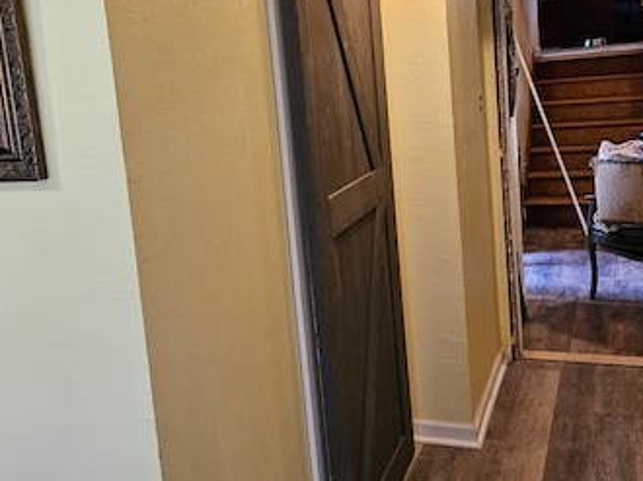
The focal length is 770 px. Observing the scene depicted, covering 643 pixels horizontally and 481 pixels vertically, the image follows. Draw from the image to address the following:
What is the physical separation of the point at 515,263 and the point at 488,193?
47 centimetres

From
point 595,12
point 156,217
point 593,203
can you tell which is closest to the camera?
point 156,217

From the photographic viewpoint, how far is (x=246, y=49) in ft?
5.76

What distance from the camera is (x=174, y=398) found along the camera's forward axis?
1458mm

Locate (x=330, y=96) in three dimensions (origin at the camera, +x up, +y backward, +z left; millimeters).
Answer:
(392, -2071, -22)

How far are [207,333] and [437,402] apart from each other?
5.43 ft

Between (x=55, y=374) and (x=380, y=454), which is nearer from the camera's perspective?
(x=55, y=374)

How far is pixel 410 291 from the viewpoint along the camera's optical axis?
9.72 ft

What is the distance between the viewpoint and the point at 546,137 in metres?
6.62

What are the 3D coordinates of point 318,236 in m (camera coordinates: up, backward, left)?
(0.01, -1.99, 0.01)

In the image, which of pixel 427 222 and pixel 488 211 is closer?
pixel 427 222

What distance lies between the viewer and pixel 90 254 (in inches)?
53.1

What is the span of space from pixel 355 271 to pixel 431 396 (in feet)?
3.11

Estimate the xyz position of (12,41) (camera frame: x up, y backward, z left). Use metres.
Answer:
(0.34, -1.25, 0.52)

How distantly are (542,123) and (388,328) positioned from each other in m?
4.48

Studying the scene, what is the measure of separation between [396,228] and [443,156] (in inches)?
12.6

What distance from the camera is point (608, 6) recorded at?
30.2 ft

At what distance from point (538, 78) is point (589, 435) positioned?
15.0ft

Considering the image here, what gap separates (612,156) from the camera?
4211 millimetres

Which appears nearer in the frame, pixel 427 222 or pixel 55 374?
pixel 55 374

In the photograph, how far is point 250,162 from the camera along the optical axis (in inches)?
69.5

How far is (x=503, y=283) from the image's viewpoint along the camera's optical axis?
144 inches

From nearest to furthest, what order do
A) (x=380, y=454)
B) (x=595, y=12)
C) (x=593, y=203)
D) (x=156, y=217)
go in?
(x=156, y=217)
(x=380, y=454)
(x=593, y=203)
(x=595, y=12)
